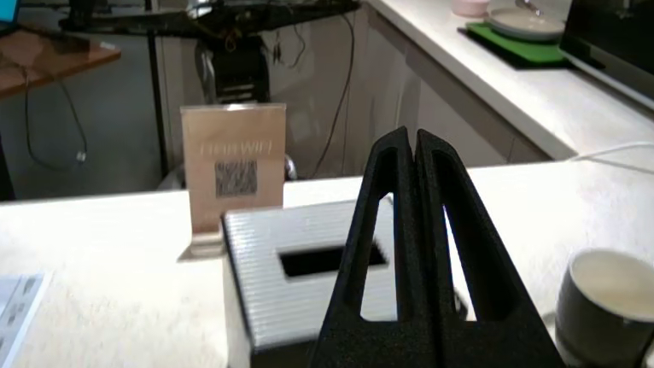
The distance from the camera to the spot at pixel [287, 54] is 1.91 m.
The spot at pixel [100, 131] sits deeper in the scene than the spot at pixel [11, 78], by 0.84 m.
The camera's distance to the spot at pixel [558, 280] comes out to 0.59 m.
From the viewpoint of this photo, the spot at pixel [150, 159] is 2.06 m away.
